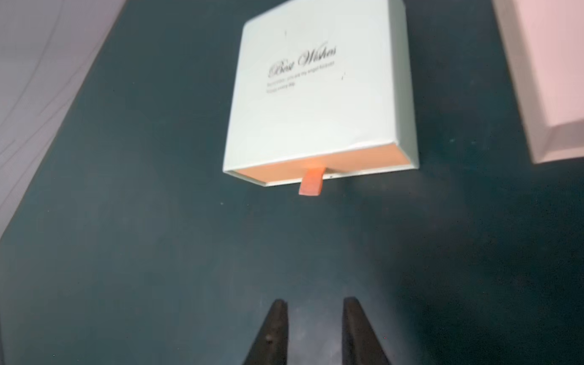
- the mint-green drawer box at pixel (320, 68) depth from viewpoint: 0.13 m
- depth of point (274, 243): 0.17 m
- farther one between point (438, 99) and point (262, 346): Point (438, 99)
